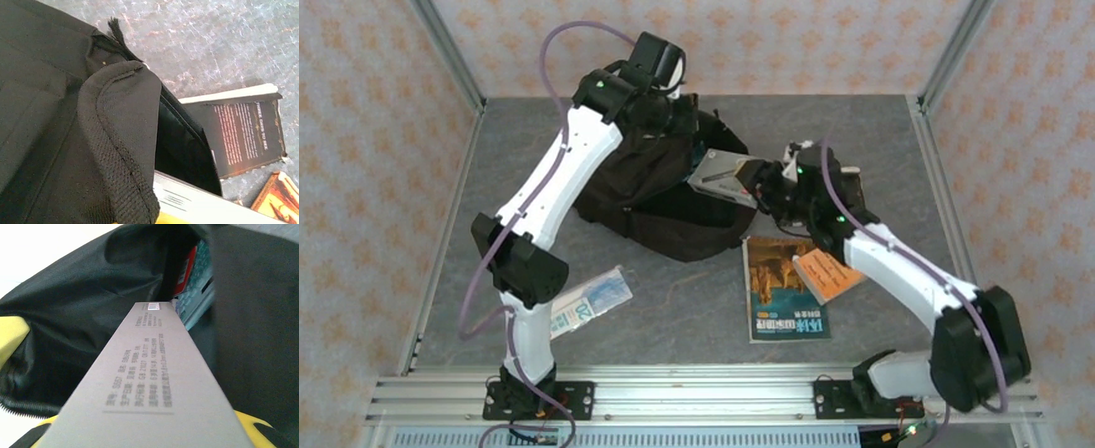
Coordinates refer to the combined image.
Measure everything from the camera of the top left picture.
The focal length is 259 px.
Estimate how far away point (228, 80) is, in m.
0.467
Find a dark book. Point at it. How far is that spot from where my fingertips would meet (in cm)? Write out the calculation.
Where the fingertips would meet: pixel (141, 223), depth ≈ 9.4 cm
Dark book: pixel (247, 134), depth ≈ 44.6 cm
Forward = object depth - fingertip depth = 44.6 - 9.4 = 35.2 cm
Right of the fingertips ≈ 18.7 cm
Down from the fingertips ≈ -2.4 cm
Total distance = √(forward² + right² + down²) = √(35.2² + 18.7² + (-2.4)²) = 39.9 cm
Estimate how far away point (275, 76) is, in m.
0.510
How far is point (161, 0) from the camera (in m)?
0.441
